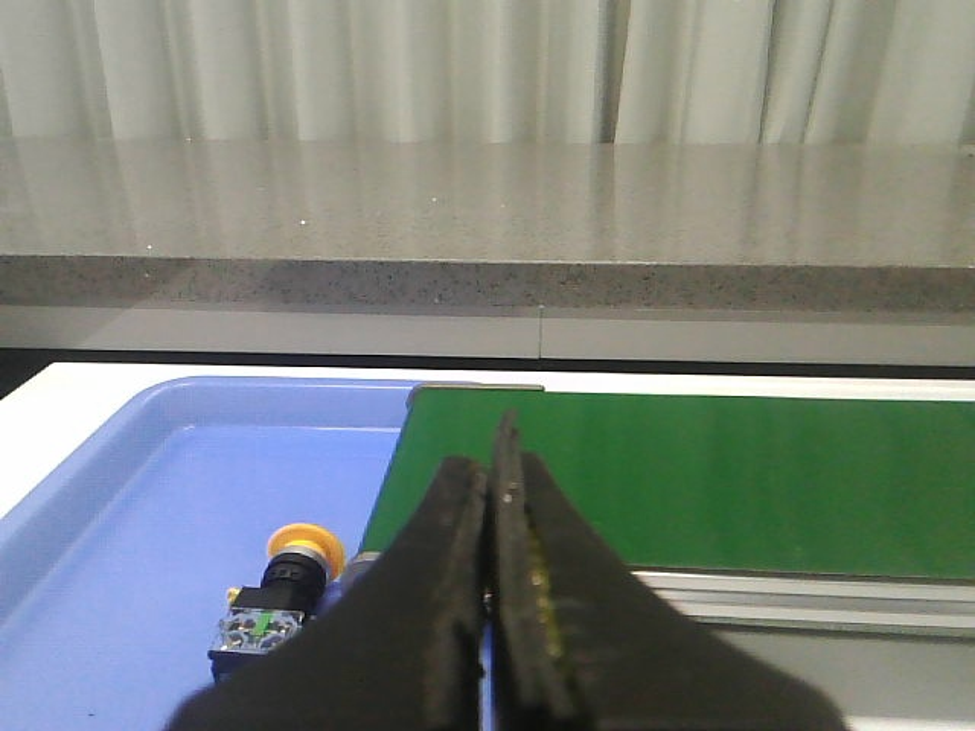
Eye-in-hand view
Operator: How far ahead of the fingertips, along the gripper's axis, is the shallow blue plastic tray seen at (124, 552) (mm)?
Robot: 242 mm.
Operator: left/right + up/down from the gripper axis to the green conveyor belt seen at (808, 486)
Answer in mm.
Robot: Right 148 mm and down 112 mm.
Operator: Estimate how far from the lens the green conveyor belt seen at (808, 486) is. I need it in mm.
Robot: 342 mm.
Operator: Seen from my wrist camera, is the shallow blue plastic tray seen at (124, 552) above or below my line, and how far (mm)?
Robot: Down 177 mm.
